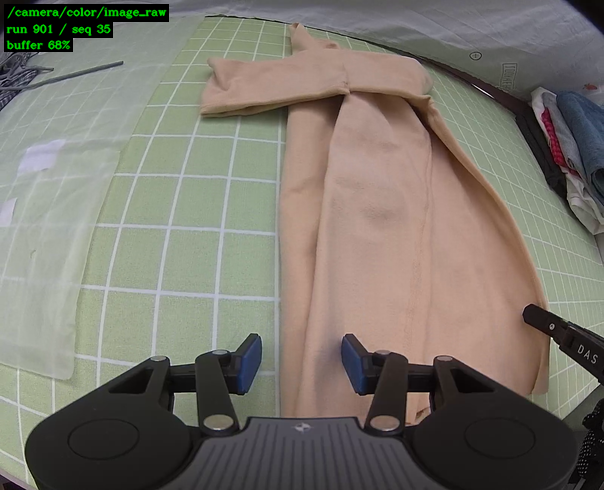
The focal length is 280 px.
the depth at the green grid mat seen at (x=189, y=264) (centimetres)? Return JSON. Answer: {"value_cm": 17.4}
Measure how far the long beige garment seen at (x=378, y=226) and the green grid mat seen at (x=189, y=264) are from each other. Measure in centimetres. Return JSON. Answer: {"value_cm": 13.5}
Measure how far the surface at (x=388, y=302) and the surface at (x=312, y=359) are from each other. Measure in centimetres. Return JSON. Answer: {"value_cm": 6.8}
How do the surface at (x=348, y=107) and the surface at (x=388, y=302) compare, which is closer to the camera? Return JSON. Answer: {"value": "surface at (x=388, y=302)"}
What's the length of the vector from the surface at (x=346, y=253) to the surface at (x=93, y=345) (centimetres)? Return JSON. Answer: {"value_cm": 17.6}
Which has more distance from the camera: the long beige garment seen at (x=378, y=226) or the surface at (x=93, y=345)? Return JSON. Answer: {"value": "long beige garment seen at (x=378, y=226)"}
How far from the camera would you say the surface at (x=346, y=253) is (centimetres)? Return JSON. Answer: {"value_cm": 18.1}
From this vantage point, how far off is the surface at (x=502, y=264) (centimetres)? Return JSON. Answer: {"value_cm": 23.2}
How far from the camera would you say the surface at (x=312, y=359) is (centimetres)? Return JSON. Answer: {"value_cm": 14.5}
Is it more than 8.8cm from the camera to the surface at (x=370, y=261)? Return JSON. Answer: {"value": true}
